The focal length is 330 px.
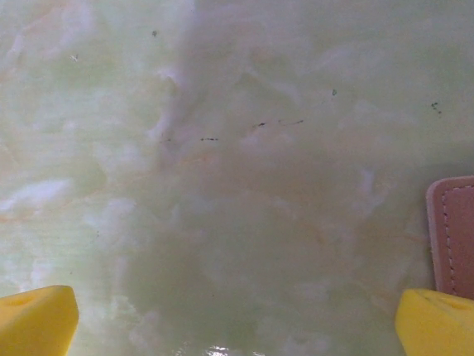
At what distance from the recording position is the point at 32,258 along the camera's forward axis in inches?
4.43

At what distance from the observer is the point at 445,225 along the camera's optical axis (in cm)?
9.1

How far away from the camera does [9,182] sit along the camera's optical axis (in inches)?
4.51

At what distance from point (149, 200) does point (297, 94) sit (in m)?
0.058

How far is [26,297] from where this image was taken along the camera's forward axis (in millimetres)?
81

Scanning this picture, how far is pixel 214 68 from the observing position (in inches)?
4.10

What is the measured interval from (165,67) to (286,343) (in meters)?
0.096

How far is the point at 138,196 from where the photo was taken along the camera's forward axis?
0.107 meters

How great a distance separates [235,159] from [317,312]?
0.173ft

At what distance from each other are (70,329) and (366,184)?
9.5 cm

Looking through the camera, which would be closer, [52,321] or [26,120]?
[52,321]

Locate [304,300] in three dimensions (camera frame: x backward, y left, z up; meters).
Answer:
(-0.098, -0.021, -0.037)

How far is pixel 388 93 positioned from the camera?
96mm

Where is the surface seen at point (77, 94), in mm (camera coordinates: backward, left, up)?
(-111, 55, 29)

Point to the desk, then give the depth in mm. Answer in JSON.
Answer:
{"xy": [217, 149], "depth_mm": 103}

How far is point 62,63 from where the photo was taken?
4.43 inches

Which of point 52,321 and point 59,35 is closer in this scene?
point 52,321
